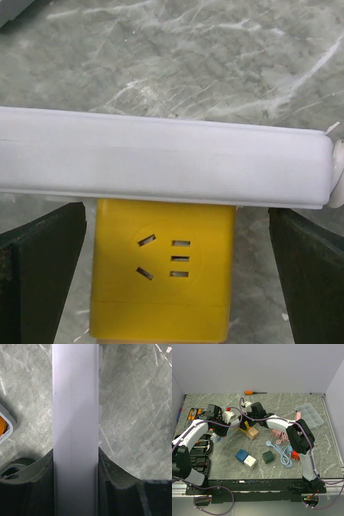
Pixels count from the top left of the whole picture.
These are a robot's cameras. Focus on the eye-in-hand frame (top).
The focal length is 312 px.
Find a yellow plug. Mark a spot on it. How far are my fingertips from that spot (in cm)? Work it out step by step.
Where the fingertips would meet: pixel (175, 209), depth ~ 14.9 cm
Yellow plug: pixel (163, 287), depth ~ 12.7 cm
Ahead = object depth - fingertip depth = 12.7 - 14.9 = -2.2 cm
Right of the fingertips ~ -0.4 cm
Down from the fingertips ~ 2.9 cm
Straight-line distance = sqrt(ahead**2 + right**2 + down**2) = sqrt((-2.2)**2 + (-0.4)**2 + 2.9**2) = 3.7 cm
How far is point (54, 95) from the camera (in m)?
0.224
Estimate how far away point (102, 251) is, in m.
0.125
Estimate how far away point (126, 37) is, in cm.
21.5
